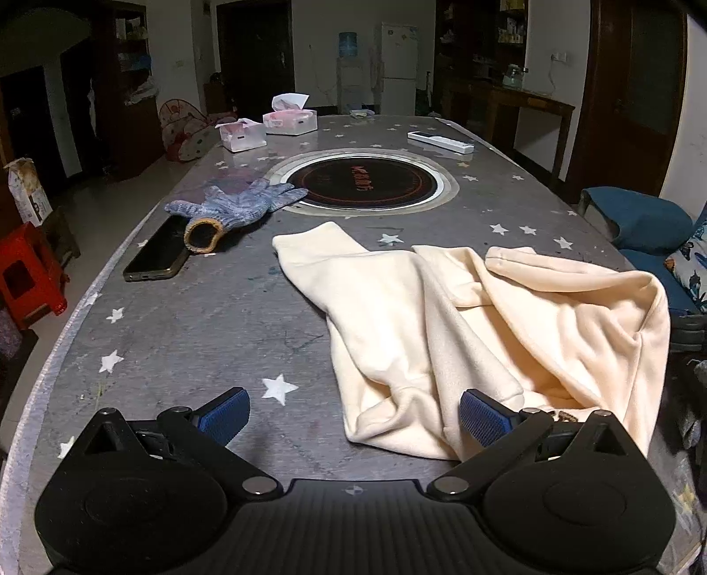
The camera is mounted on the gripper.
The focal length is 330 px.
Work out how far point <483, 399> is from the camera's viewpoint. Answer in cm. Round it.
Around 12 centimeters

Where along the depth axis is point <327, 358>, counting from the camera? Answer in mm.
Around 232 millimeters

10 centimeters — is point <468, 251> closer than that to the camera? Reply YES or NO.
NO

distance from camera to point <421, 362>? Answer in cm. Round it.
Around 20 centimeters

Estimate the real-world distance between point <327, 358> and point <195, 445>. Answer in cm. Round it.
Around 16 centimeters

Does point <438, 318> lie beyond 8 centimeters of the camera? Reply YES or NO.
YES

